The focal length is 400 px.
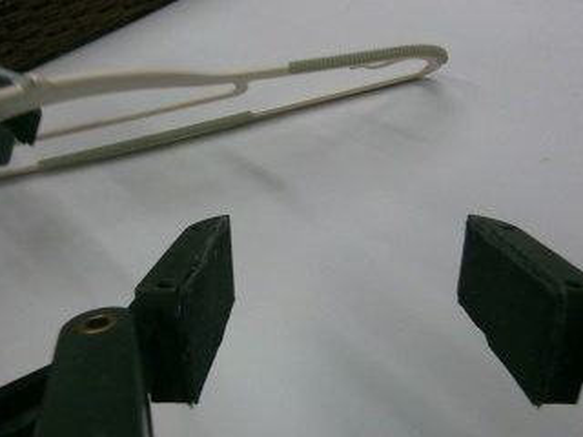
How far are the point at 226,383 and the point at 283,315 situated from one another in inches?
1.44

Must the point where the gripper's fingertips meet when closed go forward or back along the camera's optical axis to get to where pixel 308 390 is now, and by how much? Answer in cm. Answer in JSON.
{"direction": "forward", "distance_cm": 4.6}

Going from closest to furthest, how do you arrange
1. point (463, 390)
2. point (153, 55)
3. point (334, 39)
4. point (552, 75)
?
point (463, 390) → point (552, 75) → point (334, 39) → point (153, 55)

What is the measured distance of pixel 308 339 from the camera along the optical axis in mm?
171

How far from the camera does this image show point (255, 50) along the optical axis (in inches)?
13.50

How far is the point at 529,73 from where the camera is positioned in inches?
10.36

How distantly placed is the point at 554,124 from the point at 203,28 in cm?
31.7

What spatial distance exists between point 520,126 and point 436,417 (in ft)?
0.589

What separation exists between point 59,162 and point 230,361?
0.200 meters

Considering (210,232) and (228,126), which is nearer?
(210,232)

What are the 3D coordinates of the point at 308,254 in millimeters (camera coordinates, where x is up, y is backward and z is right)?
(-18, -200, 9)

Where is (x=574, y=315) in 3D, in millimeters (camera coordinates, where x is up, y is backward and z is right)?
(-17, -66, 49)

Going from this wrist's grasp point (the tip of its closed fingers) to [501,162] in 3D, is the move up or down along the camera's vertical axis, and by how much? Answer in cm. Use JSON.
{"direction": "up", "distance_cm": 3.8}

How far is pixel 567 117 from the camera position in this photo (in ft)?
0.758

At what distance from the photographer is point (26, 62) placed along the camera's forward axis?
37.2cm

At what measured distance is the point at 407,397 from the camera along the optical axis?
0.489 feet

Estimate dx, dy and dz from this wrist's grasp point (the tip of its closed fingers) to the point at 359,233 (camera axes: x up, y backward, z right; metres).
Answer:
(-0.002, -0.090, 0.020)

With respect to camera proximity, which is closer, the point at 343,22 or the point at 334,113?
the point at 334,113

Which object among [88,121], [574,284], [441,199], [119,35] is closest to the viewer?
[574,284]

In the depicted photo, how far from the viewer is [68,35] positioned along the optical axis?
0.382m

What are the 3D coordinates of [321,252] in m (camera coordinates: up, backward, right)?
(-0.017, -0.199, 0.015)

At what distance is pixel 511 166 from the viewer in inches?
8.42

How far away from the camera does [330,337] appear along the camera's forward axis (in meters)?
0.170

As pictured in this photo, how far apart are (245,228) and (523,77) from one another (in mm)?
216

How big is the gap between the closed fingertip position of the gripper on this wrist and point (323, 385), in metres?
0.076

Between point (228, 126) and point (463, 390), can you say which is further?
point (228, 126)

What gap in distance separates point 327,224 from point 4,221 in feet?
0.656
